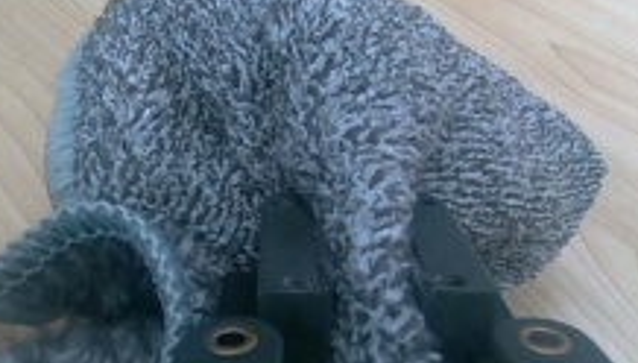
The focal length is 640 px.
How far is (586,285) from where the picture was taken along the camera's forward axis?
0.646 feet

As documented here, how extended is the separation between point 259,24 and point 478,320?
59mm

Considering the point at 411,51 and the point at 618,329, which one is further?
the point at 618,329

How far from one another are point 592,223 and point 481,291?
0.148 meters

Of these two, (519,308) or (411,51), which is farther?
(519,308)

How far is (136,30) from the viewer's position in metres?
0.112

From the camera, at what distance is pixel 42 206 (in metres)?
0.246

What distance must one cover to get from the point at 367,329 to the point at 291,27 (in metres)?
0.051

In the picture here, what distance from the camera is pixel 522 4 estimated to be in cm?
26.2

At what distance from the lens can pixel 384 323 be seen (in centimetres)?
7.7

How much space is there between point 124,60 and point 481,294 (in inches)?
2.82

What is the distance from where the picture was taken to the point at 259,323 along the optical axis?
7.4 centimetres

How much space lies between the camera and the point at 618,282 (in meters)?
0.196

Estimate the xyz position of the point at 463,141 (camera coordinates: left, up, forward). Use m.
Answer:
(-0.026, 0.007, 0.117)

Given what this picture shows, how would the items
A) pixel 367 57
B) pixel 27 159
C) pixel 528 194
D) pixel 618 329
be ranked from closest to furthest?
pixel 367 57
pixel 528 194
pixel 618 329
pixel 27 159

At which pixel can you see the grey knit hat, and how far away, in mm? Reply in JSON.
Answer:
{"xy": [320, 98], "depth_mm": 95}

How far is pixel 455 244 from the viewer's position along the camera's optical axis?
0.285 ft

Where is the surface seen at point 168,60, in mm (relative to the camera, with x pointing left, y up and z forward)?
(26, 21, 109)
